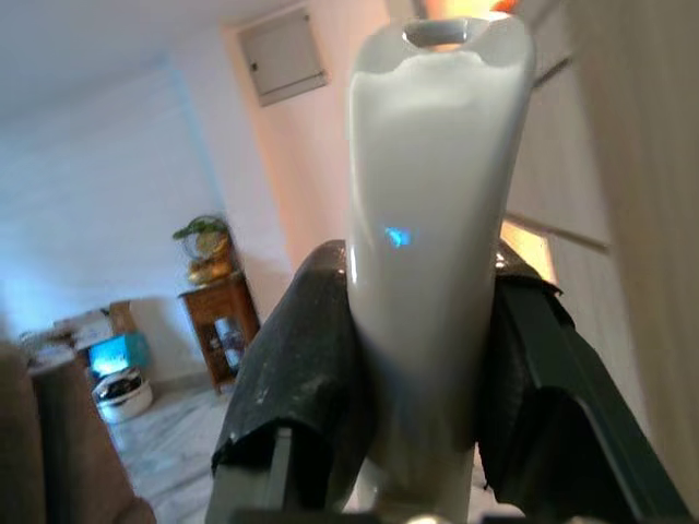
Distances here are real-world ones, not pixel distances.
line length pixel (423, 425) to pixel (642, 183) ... 86.5 cm.
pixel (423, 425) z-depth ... 6.6 cm.
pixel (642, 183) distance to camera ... 76.1 cm.
